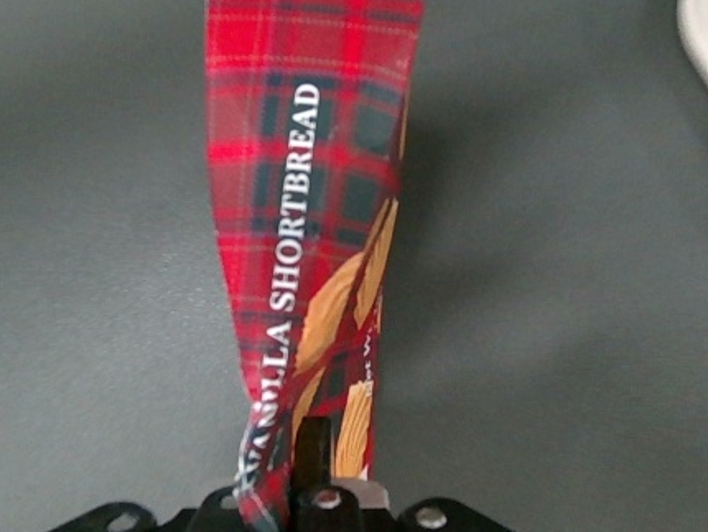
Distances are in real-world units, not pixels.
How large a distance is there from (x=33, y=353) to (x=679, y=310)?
239 mm

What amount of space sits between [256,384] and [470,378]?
5.42 inches

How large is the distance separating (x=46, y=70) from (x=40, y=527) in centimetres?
17.1

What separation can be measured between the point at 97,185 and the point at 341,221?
153 millimetres

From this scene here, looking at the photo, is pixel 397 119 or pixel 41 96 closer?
pixel 397 119

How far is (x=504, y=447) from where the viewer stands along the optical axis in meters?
0.237

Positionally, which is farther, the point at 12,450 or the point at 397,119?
the point at 12,450

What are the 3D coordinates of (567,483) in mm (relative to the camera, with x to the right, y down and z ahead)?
(77, 79, 237)

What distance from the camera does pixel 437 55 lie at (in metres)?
0.236

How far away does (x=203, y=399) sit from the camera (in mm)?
236

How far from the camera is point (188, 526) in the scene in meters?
0.112

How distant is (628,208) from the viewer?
0.776 feet

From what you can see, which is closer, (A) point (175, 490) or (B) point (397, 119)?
(B) point (397, 119)

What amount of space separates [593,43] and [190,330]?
7.23 inches

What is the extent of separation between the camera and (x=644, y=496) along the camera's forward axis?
237 mm

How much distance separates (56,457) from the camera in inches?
9.27

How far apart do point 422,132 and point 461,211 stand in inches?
1.29

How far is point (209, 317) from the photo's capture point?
0.236m

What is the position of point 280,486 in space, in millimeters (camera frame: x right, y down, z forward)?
(-13, 40, 117)

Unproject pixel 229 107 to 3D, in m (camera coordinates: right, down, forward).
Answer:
(-0.023, -0.029, 0.114)

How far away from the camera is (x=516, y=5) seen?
236 mm
